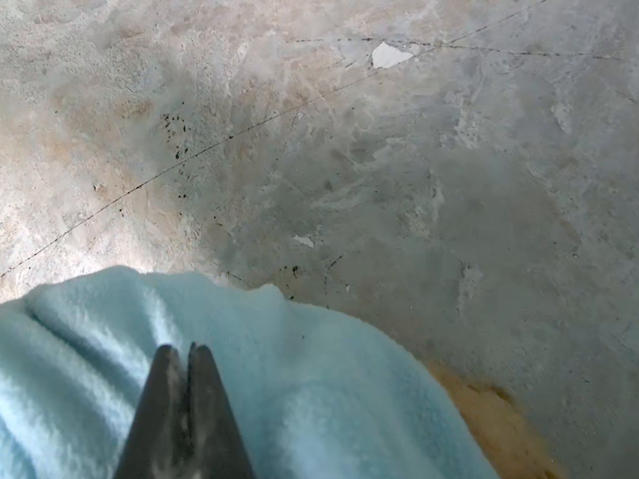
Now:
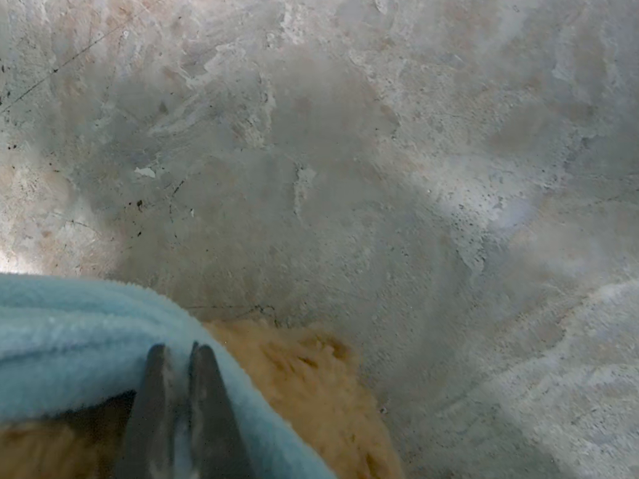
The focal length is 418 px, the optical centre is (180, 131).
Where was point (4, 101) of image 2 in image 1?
[181, 155]
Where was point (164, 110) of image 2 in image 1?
[329, 187]
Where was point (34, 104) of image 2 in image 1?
[207, 163]
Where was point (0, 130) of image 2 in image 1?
[173, 180]
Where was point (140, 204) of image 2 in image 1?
[296, 270]
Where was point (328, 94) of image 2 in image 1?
[502, 200]
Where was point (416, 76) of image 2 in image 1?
[602, 197]
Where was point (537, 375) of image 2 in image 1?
out of view
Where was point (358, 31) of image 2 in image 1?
[538, 145]
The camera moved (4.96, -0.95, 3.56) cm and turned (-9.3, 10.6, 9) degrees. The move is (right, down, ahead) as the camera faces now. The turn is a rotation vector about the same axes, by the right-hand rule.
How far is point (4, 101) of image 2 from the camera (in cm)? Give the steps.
Match in image 1: (181, 155)
Lens distortion: small
Corrected for the turn = (181, 155) rotated by (9.3, -10.6, -9) degrees = (101, 93)
Disparity in x = 101 − 4 = 97 px
Pixels from centre = 101 − 180 = -79 px
Depth = (focal length × move right − pixels from centre × move ahead) ÷ disparity = (418 × 4.96 − (-79) × 3.56) ÷ 97 = (2073.28 − (-281.24)) ÷ 97 = 2354.52 ÷ 97 = 24.3 cm
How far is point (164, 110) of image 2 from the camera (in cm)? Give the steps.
Match in image 1: (329, 187)
Lens distortion: small
Corrected for the turn = (329, 187) rotated by (9.3, -10.6, -9) degrees = (247, 101)
Disparity in x = 247 − 164 = 83 px
Pixels from centre = 247 − 180 = 67 px
Depth = (focal length × move right − pixels from centre × move ahead) ÷ disparity = (418 × 4.96 − 67 × 3.56) ÷ 83 = (2073.28 − 238.52) ÷ 83 = 1834.76 ÷ 83 = 22.1 cm
